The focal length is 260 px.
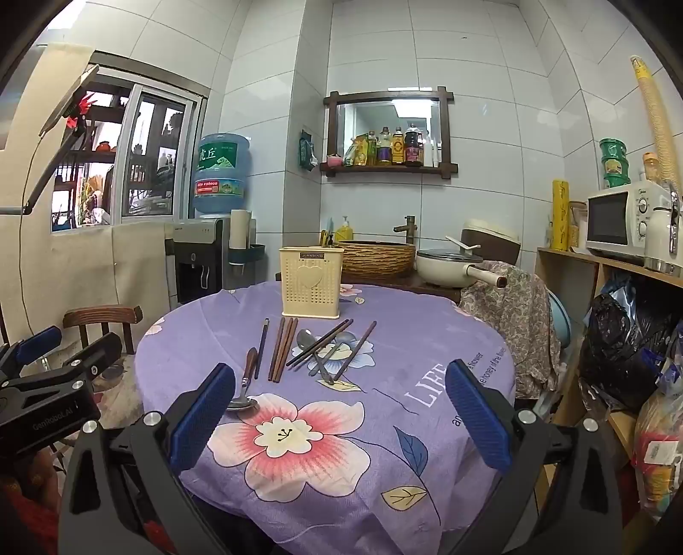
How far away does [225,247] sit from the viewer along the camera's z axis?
102.8 centimetres

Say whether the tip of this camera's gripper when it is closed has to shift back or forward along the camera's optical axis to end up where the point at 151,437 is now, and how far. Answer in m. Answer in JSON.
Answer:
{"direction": "back", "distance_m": 0.076}

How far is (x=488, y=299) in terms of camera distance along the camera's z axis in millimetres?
851

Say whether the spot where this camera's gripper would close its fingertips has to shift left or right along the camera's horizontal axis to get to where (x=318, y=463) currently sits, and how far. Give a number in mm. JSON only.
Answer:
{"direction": "left", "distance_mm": 21}

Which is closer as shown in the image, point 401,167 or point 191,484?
point 191,484

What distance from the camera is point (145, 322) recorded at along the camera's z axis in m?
0.970

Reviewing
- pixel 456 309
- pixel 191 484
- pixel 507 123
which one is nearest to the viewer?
pixel 191 484

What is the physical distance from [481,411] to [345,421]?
0.207 metres

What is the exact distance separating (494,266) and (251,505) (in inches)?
40.35

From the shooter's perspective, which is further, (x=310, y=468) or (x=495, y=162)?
(x=495, y=162)

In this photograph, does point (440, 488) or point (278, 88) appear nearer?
point (440, 488)

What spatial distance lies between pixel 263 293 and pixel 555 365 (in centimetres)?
116.0

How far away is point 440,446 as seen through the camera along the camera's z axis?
0.700ft

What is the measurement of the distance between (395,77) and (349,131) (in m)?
0.478

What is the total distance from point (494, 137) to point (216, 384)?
1.603 m

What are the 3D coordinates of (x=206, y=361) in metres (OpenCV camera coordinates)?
(-0.209, 0.114, 0.358)

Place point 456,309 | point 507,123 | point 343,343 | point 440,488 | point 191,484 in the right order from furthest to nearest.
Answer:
1. point 507,123
2. point 456,309
3. point 343,343
4. point 191,484
5. point 440,488

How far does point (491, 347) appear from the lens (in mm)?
428

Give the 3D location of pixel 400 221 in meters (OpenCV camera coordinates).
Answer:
(0.325, -0.368, 1.380)

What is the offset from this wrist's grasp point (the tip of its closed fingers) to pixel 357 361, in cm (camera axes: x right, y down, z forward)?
(2.4, 7.6, 26.4)

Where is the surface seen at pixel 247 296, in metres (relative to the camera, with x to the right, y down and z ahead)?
(-0.267, 0.024, 0.718)

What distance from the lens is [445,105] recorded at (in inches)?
43.71

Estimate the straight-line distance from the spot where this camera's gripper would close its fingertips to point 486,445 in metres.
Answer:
0.080

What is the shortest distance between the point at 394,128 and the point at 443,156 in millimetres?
322

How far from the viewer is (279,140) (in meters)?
1.096

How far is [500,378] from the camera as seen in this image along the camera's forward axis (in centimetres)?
32.4

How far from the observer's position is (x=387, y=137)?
1243mm
